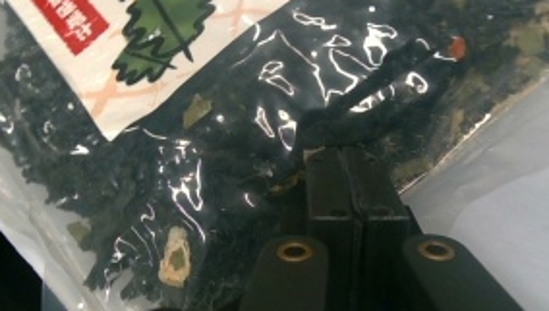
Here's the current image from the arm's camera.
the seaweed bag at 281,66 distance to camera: 9.5 centimetres
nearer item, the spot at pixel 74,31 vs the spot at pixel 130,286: the spot at pixel 130,286
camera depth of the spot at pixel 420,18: 9.5 centimetres
